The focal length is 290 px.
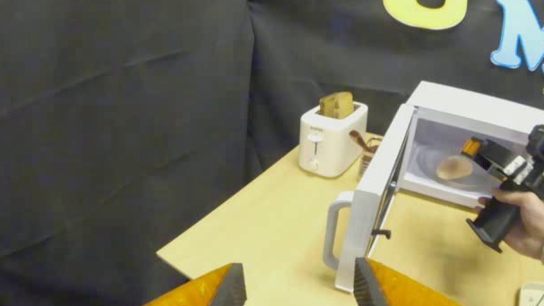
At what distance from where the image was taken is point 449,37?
79.1cm

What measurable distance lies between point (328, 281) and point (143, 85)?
0.77 m

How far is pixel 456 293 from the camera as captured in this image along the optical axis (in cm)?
40.5

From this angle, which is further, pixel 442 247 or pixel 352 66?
pixel 352 66

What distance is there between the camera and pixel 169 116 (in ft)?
2.93

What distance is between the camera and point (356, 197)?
1.110ft

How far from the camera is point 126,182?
0.83m

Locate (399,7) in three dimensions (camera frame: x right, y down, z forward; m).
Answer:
(0.438, -0.586, 0.815)

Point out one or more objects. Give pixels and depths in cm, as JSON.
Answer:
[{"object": "white toaster", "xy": [332, 139], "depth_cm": 73.5}]

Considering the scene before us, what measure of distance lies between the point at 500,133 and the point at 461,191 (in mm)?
223

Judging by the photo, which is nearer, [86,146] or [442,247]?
[442,247]

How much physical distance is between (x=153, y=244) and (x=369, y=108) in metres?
1.02

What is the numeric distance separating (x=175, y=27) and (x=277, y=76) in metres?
0.49

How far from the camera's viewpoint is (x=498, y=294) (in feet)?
1.21

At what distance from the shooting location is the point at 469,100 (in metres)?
0.64

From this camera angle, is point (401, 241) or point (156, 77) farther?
point (156, 77)

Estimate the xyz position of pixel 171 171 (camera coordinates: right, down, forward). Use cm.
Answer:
(-35.3, 7.4, 96.1)

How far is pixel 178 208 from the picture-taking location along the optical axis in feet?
3.36
